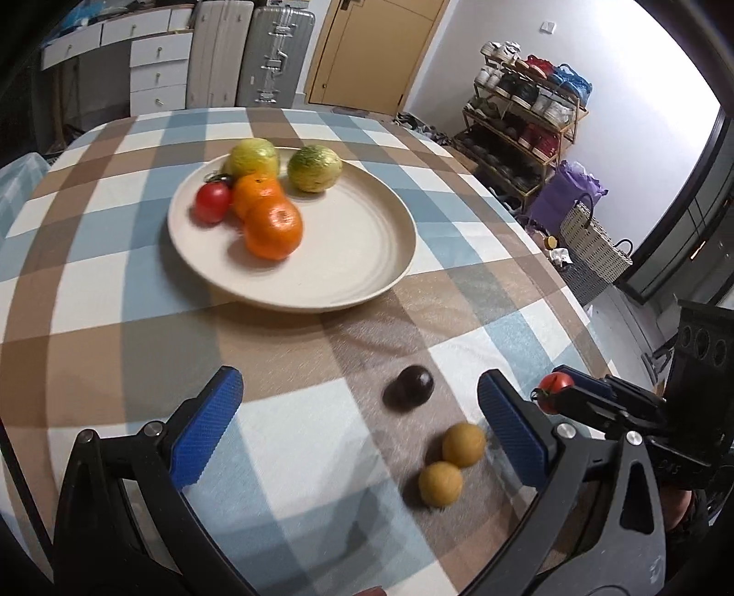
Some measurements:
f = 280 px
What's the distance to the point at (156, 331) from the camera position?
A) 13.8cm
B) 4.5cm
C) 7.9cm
A
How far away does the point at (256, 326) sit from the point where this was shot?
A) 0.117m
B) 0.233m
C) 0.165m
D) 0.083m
C
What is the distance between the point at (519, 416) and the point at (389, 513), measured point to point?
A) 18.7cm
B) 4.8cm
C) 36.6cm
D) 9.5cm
D
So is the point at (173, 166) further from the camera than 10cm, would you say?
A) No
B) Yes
B
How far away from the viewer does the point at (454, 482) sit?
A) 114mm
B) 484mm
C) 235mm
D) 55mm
A
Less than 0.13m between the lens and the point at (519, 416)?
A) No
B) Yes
B
